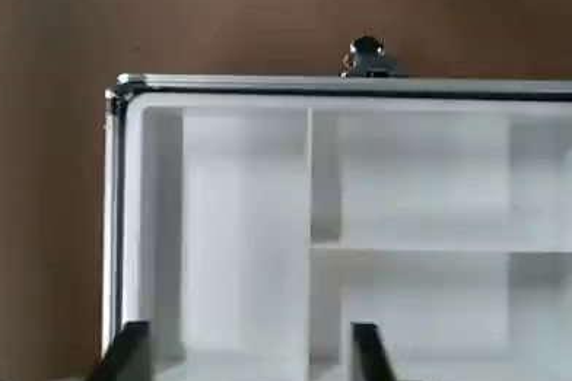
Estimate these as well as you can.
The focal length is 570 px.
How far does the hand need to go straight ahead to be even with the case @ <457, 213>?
Roughly 14.9 centimetres ahead of the tips.
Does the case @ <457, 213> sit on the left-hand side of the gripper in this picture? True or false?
False.
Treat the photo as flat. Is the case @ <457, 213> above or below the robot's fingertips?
In the photo, the case @ <457, 213> is above the robot's fingertips.
